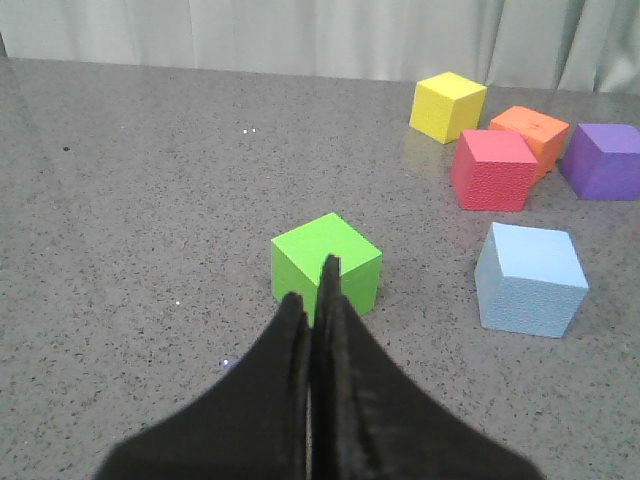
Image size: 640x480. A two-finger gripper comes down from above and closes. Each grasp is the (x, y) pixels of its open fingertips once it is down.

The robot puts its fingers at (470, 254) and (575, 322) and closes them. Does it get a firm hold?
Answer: Yes

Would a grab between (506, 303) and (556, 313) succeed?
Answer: No

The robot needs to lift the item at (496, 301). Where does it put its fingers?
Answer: [[471, 252], [582, 303]]

